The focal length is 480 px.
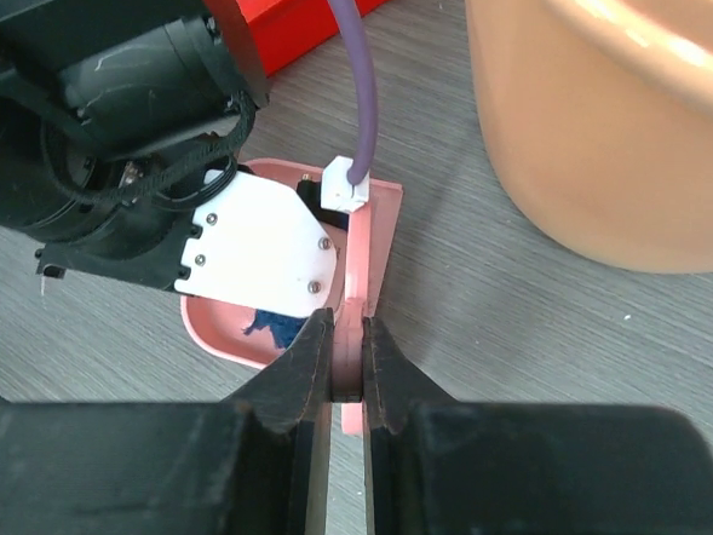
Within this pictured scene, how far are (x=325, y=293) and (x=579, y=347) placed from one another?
175mm

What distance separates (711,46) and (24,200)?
0.181 m

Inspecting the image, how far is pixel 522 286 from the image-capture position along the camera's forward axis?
303mm

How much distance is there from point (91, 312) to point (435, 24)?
0.349m

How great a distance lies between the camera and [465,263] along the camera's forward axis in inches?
12.37

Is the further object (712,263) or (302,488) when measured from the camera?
(712,263)

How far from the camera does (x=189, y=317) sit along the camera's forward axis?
307 millimetres

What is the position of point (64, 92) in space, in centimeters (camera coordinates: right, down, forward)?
(-7.6, -4.6, 12.2)

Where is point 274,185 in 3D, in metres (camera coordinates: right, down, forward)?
(-0.036, -0.036, 0.209)

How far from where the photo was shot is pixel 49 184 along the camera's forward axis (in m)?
0.153

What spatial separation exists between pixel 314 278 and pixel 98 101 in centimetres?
10.9

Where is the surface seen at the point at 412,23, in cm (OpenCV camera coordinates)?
(4.1, -17.9, 34.6)

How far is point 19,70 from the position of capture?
4.37 inches

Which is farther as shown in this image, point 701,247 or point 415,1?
point 415,1

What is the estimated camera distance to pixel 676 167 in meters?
0.115

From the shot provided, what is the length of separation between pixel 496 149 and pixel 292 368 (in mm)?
191

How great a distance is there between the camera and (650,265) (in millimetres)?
233

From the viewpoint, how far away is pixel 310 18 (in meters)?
0.323

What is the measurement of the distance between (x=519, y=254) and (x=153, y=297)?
0.901 feet

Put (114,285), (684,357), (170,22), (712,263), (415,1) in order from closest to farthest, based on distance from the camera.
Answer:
1. (170,22)
2. (712,263)
3. (684,357)
4. (415,1)
5. (114,285)

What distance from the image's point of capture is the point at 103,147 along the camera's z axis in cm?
13.7

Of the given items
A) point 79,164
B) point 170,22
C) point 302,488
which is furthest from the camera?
point 79,164

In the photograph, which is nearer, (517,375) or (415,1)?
(517,375)
